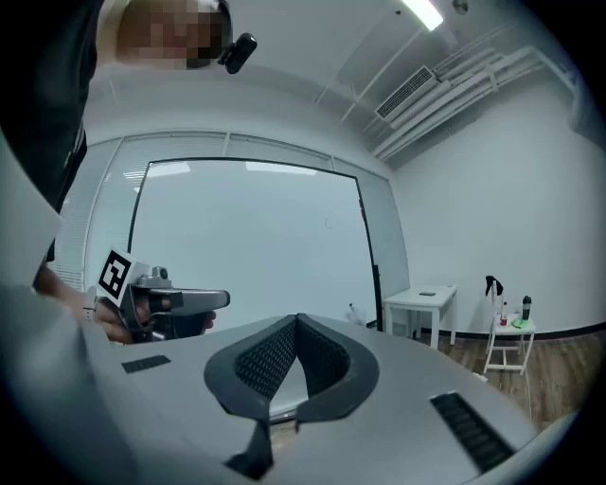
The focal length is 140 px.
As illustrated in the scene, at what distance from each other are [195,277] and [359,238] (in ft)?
2.666

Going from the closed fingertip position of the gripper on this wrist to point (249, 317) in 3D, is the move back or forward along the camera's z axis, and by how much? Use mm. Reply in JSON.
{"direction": "forward", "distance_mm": 405}

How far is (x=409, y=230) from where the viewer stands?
6.225ft

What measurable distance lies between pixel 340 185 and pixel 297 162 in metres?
0.729

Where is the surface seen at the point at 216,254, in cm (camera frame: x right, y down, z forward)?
(-33.9, 4.8, 51.7)

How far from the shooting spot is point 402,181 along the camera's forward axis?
78.40 inches

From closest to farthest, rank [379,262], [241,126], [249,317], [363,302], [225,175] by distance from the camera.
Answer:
[249,317] < [225,175] < [363,302] < [241,126] < [379,262]

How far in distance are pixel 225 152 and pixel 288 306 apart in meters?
1.288

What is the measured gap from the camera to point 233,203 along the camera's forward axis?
57.8 centimetres

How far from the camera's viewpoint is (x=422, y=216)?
1710 millimetres

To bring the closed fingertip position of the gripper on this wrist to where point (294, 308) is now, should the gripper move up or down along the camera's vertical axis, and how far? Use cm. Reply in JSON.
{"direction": "down", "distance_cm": 23.1}

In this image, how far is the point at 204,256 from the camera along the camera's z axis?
49.9cm

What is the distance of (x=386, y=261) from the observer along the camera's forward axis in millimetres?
1551

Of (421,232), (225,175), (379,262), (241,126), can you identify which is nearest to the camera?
(225,175)

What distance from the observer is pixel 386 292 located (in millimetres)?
1459

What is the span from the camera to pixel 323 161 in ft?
4.806

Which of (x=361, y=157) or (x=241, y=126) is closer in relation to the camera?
(x=241, y=126)

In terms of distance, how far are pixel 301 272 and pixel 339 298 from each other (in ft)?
0.777

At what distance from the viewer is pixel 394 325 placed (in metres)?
1.372

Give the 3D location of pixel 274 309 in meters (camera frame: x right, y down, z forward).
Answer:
(-0.114, 0.277, 0.552)

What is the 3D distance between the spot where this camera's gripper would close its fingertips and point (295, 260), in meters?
0.522

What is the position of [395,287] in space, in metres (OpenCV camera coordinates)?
(1.148, 0.558, 1.535)

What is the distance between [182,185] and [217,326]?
62.1cm

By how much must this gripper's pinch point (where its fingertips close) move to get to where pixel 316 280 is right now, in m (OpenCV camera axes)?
(0.075, 0.124, 0.533)

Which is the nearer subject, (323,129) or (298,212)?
(298,212)

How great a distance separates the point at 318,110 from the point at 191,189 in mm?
2200

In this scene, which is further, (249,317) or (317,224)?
(317,224)
